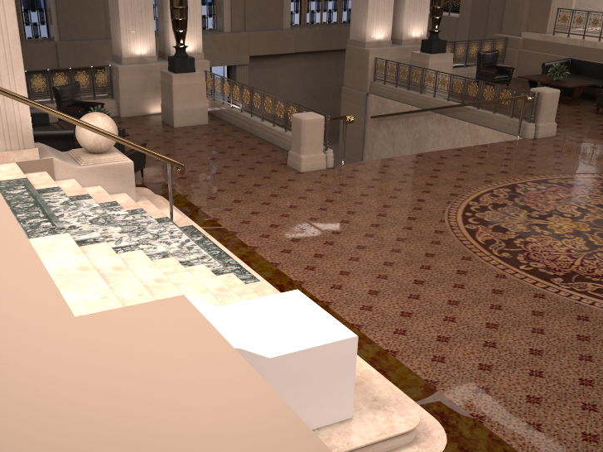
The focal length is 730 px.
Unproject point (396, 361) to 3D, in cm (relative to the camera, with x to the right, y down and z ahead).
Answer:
(80, 114, 614)

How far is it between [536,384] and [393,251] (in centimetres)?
290

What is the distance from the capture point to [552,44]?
61.8 feet

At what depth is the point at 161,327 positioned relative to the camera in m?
4.56

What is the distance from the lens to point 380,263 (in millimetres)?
8115

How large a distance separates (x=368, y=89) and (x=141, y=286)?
1301 centimetres

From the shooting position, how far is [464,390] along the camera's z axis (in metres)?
5.75

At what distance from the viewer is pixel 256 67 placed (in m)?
24.1

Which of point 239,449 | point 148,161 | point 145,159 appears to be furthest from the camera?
point 148,161

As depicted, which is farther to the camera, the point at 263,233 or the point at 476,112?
the point at 476,112

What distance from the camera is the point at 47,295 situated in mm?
4955

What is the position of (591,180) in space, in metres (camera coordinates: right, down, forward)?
(4.30, -0.65, 11.33)

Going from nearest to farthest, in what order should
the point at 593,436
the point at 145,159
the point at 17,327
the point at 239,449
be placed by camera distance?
1. the point at 239,449
2. the point at 17,327
3. the point at 593,436
4. the point at 145,159

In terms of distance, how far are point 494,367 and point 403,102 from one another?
11208mm

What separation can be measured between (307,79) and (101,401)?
22214mm

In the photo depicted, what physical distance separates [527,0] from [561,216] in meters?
11.5

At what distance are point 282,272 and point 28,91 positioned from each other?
8.73 m

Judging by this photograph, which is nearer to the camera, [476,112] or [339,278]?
[339,278]

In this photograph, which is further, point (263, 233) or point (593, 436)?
point (263, 233)

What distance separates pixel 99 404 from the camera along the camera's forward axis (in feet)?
12.2

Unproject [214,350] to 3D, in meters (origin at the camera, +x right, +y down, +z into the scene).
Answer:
(-0.52, 0.75, 4.31)

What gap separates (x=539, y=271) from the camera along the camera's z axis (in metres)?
8.03

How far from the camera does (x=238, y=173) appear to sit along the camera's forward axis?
1129 cm
